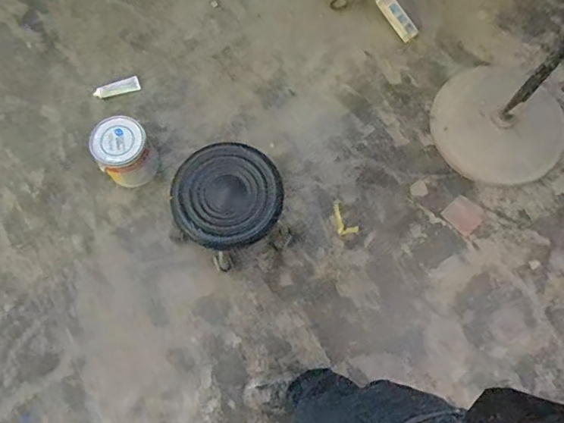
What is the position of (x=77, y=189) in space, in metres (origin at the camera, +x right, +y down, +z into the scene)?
(-0.611, -0.067, 1.438)

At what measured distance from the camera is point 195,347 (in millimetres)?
1318

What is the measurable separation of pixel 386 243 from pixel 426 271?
0.448ft

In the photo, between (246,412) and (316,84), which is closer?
(246,412)

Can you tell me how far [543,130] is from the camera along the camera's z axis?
1.47 m

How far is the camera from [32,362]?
1.28 metres

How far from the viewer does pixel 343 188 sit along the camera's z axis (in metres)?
1.45

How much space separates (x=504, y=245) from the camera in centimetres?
138.4

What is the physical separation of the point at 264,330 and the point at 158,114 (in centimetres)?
74.6

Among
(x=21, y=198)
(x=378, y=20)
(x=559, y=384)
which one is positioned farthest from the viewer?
(x=378, y=20)

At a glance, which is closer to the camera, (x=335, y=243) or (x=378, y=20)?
(x=335, y=243)

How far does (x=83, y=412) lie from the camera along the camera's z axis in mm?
1250

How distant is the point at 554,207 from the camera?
4.640ft

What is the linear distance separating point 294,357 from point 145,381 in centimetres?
40.3

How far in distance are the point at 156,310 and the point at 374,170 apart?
2.487 feet

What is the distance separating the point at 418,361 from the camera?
1290mm

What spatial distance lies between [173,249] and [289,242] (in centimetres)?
33.1

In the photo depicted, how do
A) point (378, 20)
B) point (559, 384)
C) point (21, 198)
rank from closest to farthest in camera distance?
point (559, 384) < point (21, 198) < point (378, 20)

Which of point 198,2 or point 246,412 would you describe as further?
point 198,2

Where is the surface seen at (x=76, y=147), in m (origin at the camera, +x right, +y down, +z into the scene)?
(-0.628, -0.196, 1.472)

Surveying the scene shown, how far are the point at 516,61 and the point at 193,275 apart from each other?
1229mm

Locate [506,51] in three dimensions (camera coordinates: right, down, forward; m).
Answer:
(0.741, -0.531, 1.592)

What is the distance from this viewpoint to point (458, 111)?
4.864 ft
